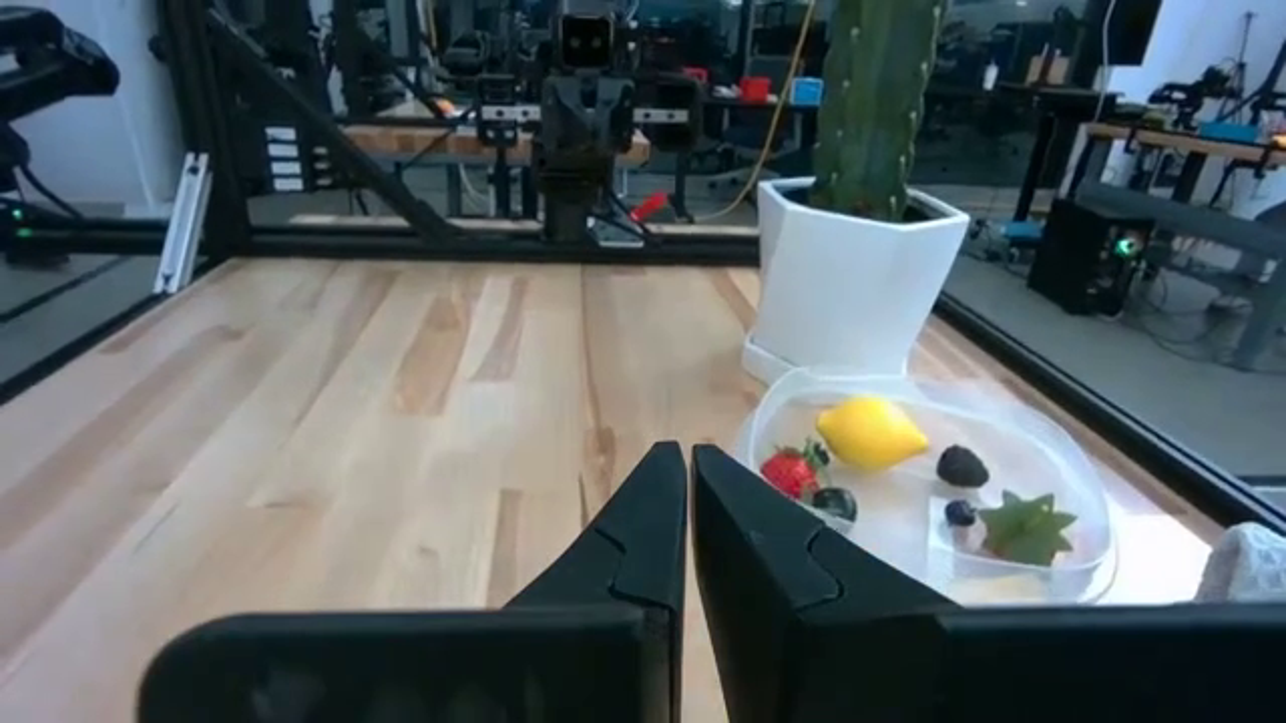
<question>In the robot's view, is the yellow lemon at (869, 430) narrower than 3 centimeters?
[A] Yes
[B] No</question>
<answer>[B]</answer>
<question>Should the larger dark berry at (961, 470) be slid right or left to be centred horizontally, assuming the camera doesn't move?
[A] left
[B] right</question>
<answer>[A]</answer>
<question>Looking through the camera, how would the yellow lemon at (869, 430) have to move, left/right, up/down and forward/back, to end up at the larger dark berry at (961, 470)?
[A] left 5 centimeters; down 2 centimeters; back 1 centimeter
[B] right 5 centimeters; up 2 centimeters; back 1 centimeter
[C] left 5 centimeters; up 2 centimeters; back 1 centimeter
[D] right 5 centimeters; down 2 centimeters; back 1 centimeter</question>
<answer>[D]</answer>
